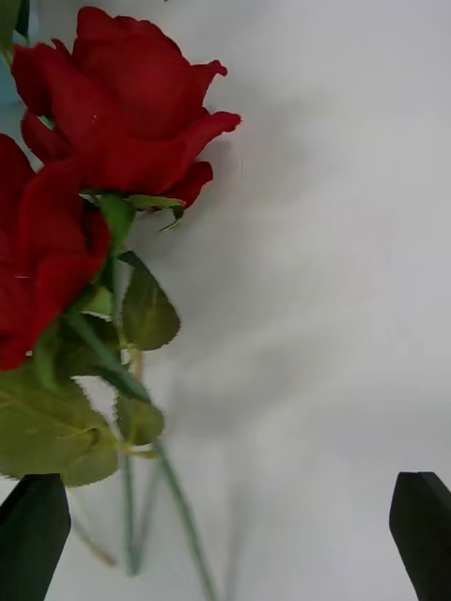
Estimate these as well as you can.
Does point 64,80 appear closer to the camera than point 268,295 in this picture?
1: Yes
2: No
1
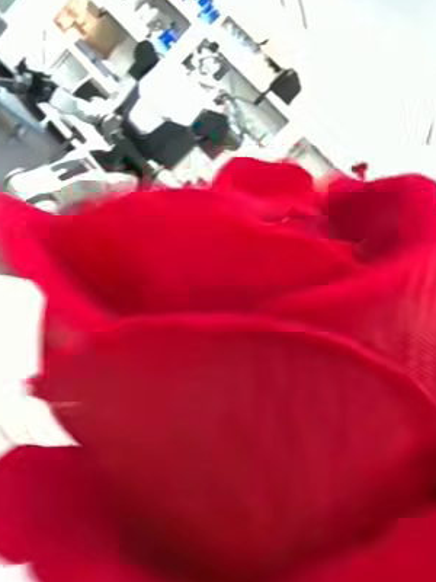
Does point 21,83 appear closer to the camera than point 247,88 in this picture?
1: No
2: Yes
2
